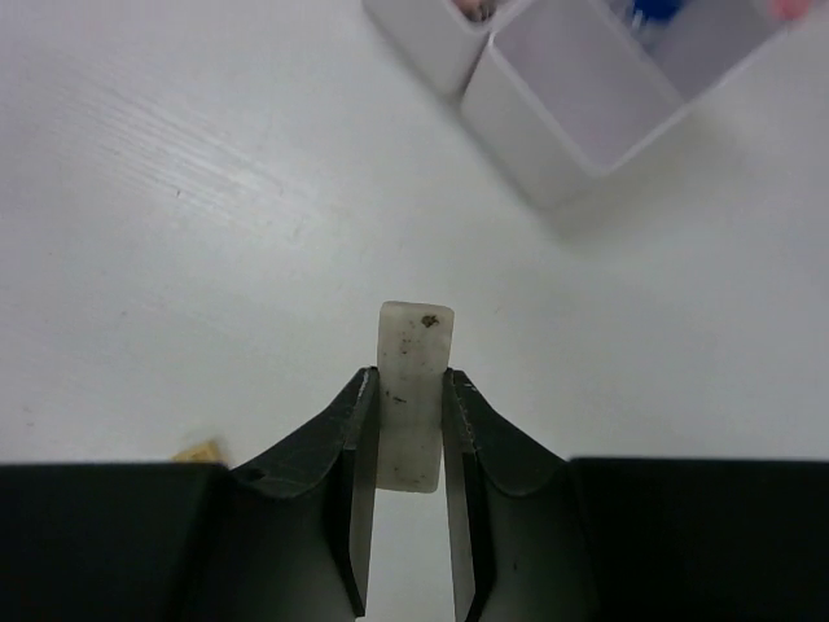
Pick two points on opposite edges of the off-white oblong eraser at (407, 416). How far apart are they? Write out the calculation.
True span ≈ 5.3 cm
Edges: (400, 490), (418, 303)
Span in the image = √((418 - 400)² + (490 - 303)²) = 188 px
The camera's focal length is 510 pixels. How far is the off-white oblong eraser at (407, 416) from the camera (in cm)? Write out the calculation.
Depth = focal length × true span / span in the image = 510 × 5.3 / 188 = 14.4 cm
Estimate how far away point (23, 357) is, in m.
0.268
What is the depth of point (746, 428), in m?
0.333
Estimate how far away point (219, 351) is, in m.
0.285
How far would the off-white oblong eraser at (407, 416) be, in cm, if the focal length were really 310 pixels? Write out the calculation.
Depth = focal length × true span / span in the image = 310 × 5.3 / 188 = 8.7 cm
